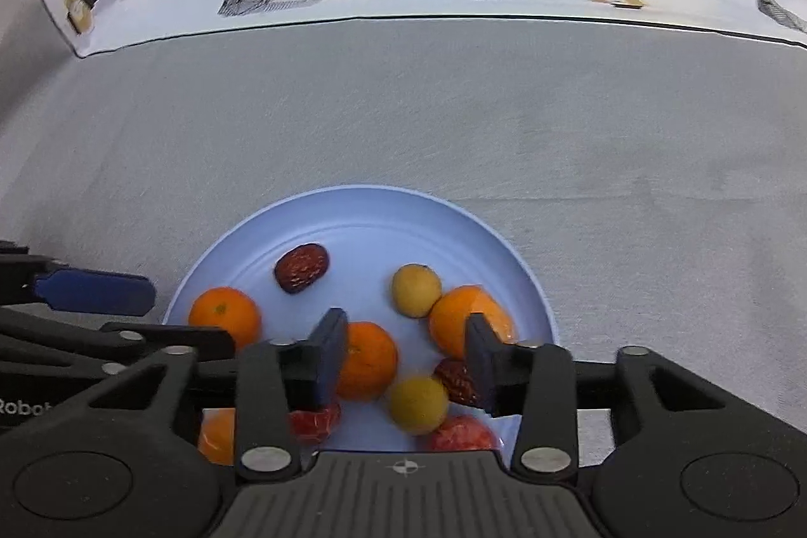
gripper aperture needed for the small yellow fruit near <417, 287>? (Unit: cm) Answer in a sentence.
The small yellow fruit near <417, 287> is approximately 2.6 centimetres in width.

Ranking the grey cloth near <702, 198> and the small yellow fruit near <417, 287> by distance from the camera, which comes out farther? Answer in a sentence.
Given the grey cloth near <702, 198> and the small yellow fruit near <417, 287>, the farther one from the lens is the grey cloth.

Which sits in front relative to the camera, the light blue plate near <374, 229> or the red fruit near <459, 433>? Answer in a sentence.
Looking at the light blue plate near <374, 229> and the red fruit near <459, 433>, the camera sits closer to the red fruit.

Calculate the distance from the grey cloth near <702, 198> to the small yellow fruit near <417, 287>. (Unit: cm) Answer in a sentence.
As the crow flies, the grey cloth near <702, 198> to the small yellow fruit near <417, 287> is 20.9 centimetres.

